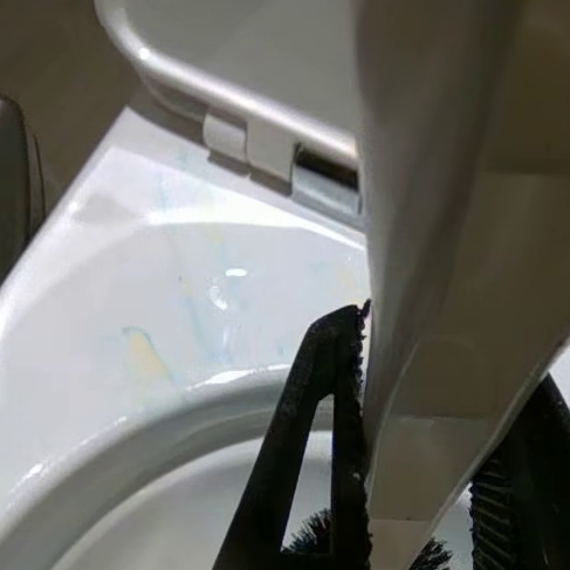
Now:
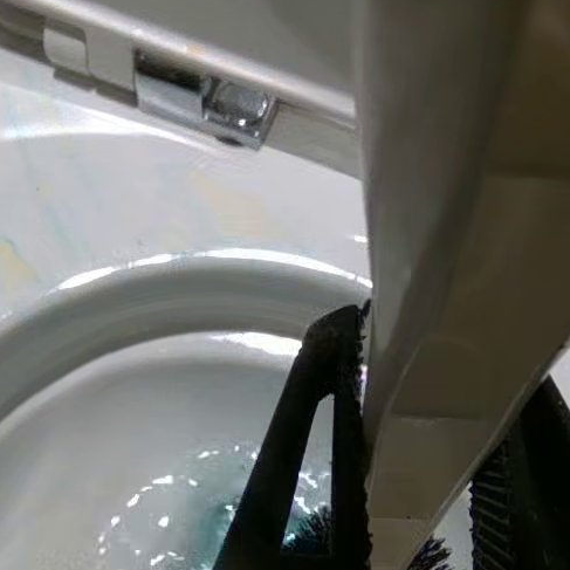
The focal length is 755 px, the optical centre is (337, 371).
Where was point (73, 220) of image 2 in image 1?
[213, 315]
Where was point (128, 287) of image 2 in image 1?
[259, 391]
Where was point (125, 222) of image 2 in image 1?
[266, 322]
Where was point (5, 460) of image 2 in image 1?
[117, 544]
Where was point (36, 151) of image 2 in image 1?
[184, 238]
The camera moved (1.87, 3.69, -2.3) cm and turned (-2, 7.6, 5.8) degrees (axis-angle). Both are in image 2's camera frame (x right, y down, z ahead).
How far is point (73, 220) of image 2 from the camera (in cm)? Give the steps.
Same point in image 1: (213, 315)
Lens distortion: small
With the camera's turn undone = (213, 315) rotated by (2, -7.6, -5.8) degrees = (100, 305)
Disparity in y = 305 − 220 = 85 px
Pixels from centre = 305 − 371 = -66 px
Depth = (focal length × move down − pixels from centre × move ahead) / disparity = (755 × 3.69 − (-66) × (-2.3)) / 85 = (2785.95 − 151.8) / 85 = 2634.15 / 85 = 31.0 cm
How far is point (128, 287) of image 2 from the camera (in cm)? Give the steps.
Same point in image 1: (259, 391)
Lens distortion: small
With the camera's turn undone = (259, 391) rotated by (2, -7.6, -5.8) degrees = (157, 378)
Disparity in y = 378 − 287 = 91 px
Pixels from centre = 378 − 371 = 7 px
Depth = (focal length × move down − pixels from centre × move ahead) / disparity = (755 × 3.69 − 7 × (-2.3)) / 91 = (2785.95 − (-16.1)) / 91 = 2802.05 / 91 = 30.8 cm
